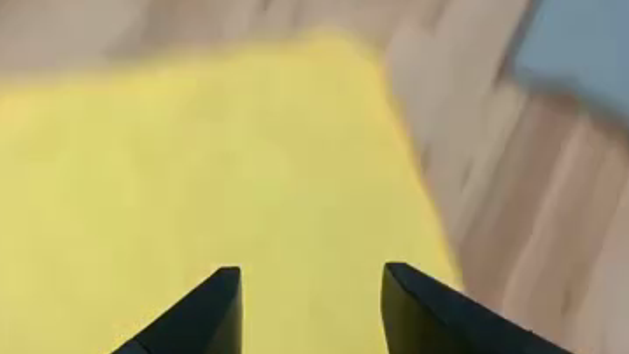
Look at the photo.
TCP approach offset of the yellow towel at (51, 200) ... 18 centimetres
the yellow towel at (51, 200) horizontal side vs hand ... left
